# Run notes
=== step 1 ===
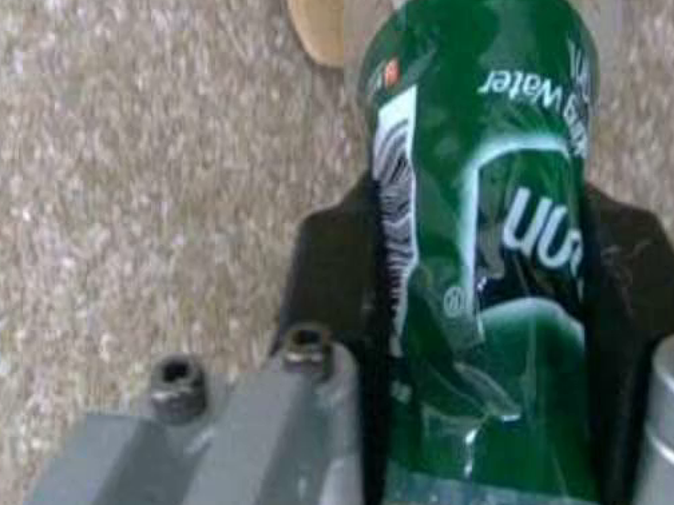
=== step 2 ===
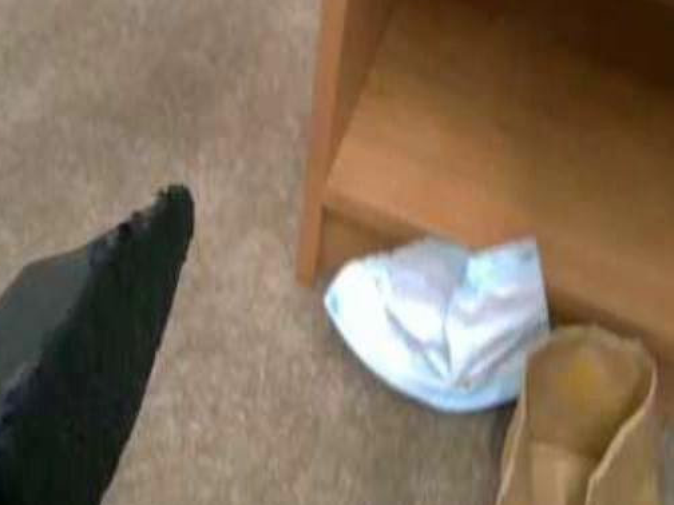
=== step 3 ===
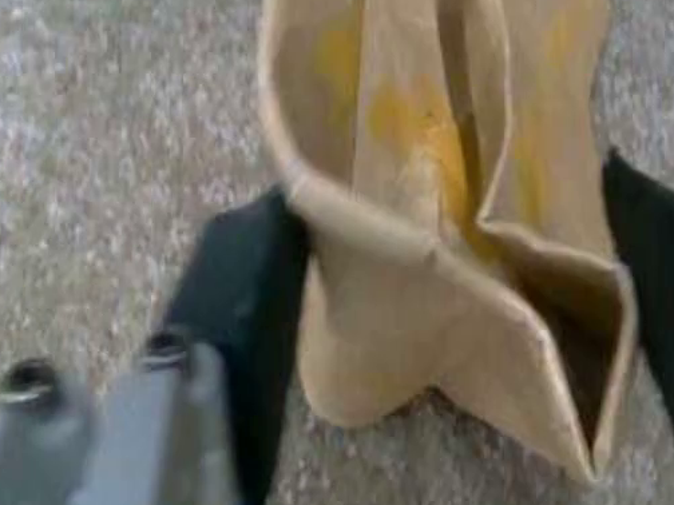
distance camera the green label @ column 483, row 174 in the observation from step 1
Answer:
10.3 cm
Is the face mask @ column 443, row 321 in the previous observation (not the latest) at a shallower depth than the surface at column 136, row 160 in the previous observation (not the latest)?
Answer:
yes
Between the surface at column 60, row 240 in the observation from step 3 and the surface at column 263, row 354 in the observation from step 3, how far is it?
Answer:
11.1 cm
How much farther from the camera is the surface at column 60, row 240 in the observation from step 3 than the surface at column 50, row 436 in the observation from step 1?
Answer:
2.9 cm
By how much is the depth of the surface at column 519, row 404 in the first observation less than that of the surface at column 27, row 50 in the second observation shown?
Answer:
42.4 cm
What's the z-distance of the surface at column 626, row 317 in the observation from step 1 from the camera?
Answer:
8.8 cm
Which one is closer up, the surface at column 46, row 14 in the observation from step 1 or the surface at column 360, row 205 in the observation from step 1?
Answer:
the surface at column 360, row 205 in the observation from step 1
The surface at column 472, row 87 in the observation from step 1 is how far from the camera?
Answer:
10.7 cm
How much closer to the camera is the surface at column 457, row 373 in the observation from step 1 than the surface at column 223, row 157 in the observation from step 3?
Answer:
9.7 cm
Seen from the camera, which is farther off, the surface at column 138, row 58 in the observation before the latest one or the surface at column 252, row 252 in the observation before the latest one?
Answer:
the surface at column 138, row 58 in the observation before the latest one
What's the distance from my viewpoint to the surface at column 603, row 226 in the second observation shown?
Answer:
40.6 cm
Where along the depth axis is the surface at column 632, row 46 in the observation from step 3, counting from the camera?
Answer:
22.2 cm
